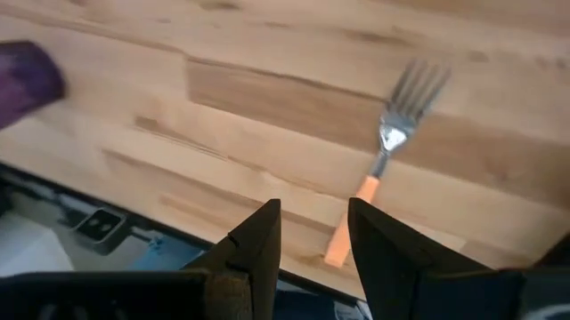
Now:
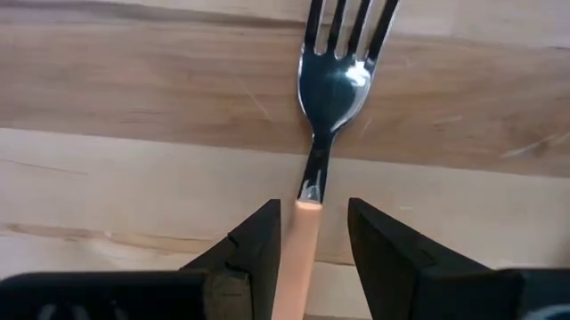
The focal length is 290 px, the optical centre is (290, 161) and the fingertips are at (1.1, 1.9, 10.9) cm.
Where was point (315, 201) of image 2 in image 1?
[376, 178]
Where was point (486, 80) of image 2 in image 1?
[477, 138]
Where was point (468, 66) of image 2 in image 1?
[468, 130]
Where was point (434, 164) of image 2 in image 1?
[442, 173]
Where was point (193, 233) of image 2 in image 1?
[314, 179]
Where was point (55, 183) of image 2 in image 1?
[256, 142]
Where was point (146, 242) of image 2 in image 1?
[290, 179]
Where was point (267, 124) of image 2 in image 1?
[361, 138]
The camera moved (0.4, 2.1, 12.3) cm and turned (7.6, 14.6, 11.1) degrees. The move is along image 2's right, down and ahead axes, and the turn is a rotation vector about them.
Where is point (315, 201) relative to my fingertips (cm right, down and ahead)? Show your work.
Match in image 1: (376, 178)
Lens distortion: small
Corrected for the turn = (376, 178) rotated by (-7.6, -14.6, -11.1) degrees = (306, 206)
Shift in x = 306 − 315 = -9 px, too small to triangulate
Depth by eye ≈ 11.3 cm
Right of the camera = (x − centre x) × depth ÷ focal length = (315 − 290) × 11.3 ÷ 290 = 1.0 cm
Down from the camera = (y − centre y) × depth ÷ focal length = (201 − 161) × 11.3 ÷ 290 = 1.6 cm
From the fingertips = (right, down, depth) − fingertips = (1.0, 1.6, 11.3) − (1.1, 1.9, 10.9) = (-0.1, -0.3, 0.4) cm
Is that point where the fingertips would close? yes
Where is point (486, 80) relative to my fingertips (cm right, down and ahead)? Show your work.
Match in image 1: (477, 138)
Lens distortion: small
Corrected for the turn = (477, 138) rotated by (-7.6, -14.6, -11.1) degrees = (382, 152)
Shift in x = 382 − 486 = -104 px
Pixels from centre = 382 − 290 = 92 px
Depth = (focal length × move right − pixels from centre × move ahead) ÷ shift = (290 × 0.4 − 92 × 12.3) ÷ (-104) = (116 − 1131.6) ÷ (-104) = -1015.6 ÷ (-104) = 9.8 cm
Right of the camera = (x − centre x) × depth ÷ focal length = (486 − 290) × 9.8 ÷ 290 = 6.6 cm
Down from the camera = (y − centre y) × depth ÷ focal length = (80 − 161) × 9.8 ÷ 290 = -2.7 cm
From the fingertips = (right, down, depth) − fingertips = (6.6, -2.7, 9.8) − (1.1, 1.9, 10.9) = (5.5, -4.6, -1.1) cm
Is that point where the fingertips would close? no
